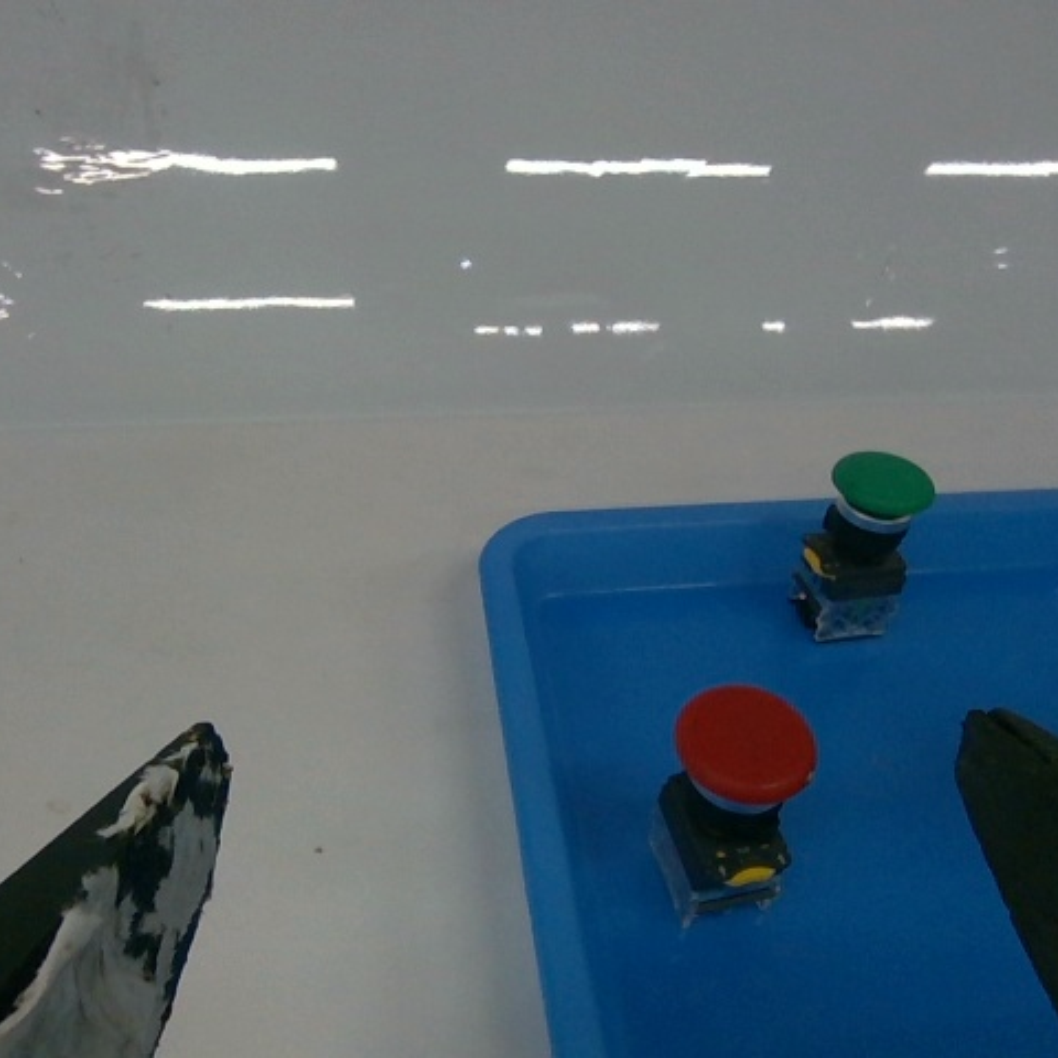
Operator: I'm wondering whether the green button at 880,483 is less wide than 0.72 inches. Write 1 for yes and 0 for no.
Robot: 0
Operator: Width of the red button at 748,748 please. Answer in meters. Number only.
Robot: 0.037
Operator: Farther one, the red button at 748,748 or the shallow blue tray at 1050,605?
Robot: shallow blue tray
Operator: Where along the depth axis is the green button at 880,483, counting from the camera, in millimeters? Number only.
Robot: 339
